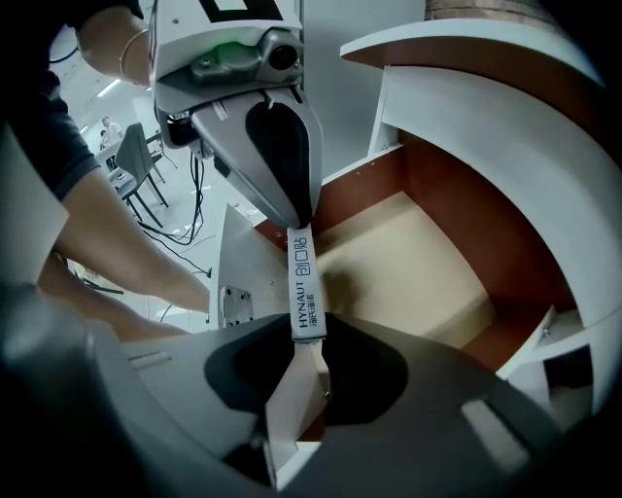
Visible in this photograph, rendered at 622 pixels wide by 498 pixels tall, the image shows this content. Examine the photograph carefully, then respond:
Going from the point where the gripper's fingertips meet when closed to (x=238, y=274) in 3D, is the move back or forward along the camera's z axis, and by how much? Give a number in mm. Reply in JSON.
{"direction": "forward", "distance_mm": 45}

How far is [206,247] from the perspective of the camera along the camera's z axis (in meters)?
1.028

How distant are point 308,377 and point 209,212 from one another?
1.326m

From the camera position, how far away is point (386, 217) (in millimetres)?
253

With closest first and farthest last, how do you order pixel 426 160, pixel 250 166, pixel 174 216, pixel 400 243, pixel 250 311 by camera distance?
1. pixel 250 166
2. pixel 250 311
3. pixel 426 160
4. pixel 400 243
5. pixel 174 216

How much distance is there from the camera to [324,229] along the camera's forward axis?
28.7cm

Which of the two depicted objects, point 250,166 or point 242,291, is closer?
point 250,166

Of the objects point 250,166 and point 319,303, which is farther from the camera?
point 319,303

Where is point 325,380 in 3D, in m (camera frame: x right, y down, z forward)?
(0.021, 0.209, 0.176)

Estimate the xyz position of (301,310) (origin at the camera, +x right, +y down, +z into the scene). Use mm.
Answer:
(-7, 48, 100)

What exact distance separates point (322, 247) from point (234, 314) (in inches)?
7.77

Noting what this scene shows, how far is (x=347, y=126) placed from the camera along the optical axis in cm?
41.9

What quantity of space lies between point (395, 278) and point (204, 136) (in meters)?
0.263

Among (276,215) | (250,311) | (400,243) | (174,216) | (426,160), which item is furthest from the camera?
(174,216)

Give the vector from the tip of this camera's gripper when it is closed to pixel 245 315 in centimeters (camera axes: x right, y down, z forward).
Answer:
(-5.5, 1.5, 1.8)

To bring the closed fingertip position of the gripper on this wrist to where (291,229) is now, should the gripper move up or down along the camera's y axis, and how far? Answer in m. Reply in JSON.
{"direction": "up", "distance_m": 0.066}

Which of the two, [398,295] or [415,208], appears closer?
[398,295]

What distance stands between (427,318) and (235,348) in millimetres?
229

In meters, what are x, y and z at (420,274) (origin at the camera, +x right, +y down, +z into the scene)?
(0.164, 0.046, 0.189)

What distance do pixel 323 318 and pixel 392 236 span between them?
0.199 meters

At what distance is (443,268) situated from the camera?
0.175 meters

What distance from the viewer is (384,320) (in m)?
0.185

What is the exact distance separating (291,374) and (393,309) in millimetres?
160

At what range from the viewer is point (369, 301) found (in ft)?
0.679

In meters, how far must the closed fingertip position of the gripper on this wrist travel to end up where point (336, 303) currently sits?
0.137

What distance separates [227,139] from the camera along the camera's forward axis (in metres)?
0.067

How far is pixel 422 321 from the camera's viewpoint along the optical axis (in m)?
0.161
